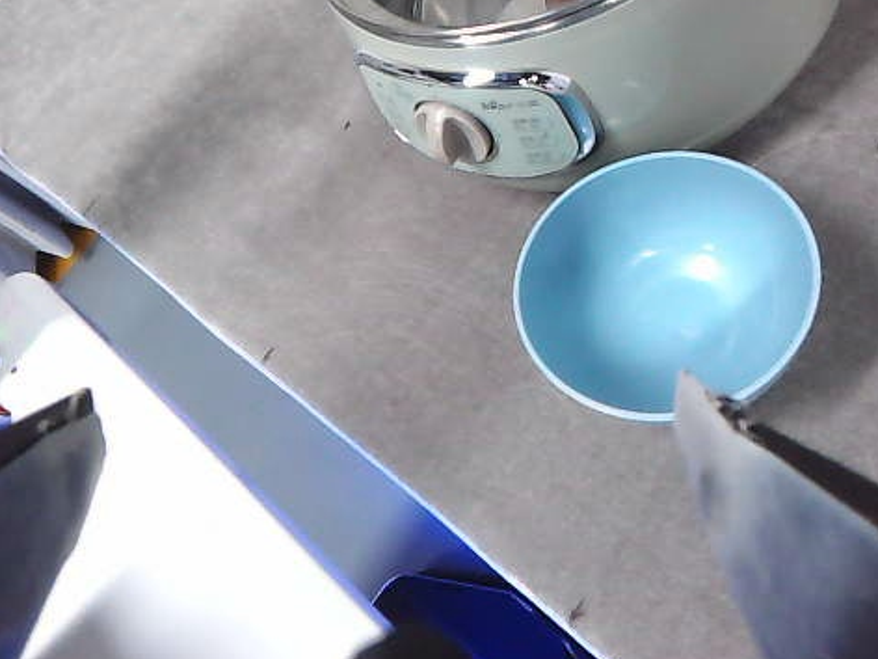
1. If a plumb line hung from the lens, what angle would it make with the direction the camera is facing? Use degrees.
About 32 degrees.
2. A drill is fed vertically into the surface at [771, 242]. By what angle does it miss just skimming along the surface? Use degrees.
About 26 degrees.
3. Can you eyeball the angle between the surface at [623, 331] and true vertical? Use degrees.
About 74 degrees.
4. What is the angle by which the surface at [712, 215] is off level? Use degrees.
About 61 degrees.
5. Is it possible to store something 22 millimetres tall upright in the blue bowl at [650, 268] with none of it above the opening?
Yes.
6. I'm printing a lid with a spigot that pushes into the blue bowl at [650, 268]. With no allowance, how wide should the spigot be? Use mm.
About 112 millimetres.
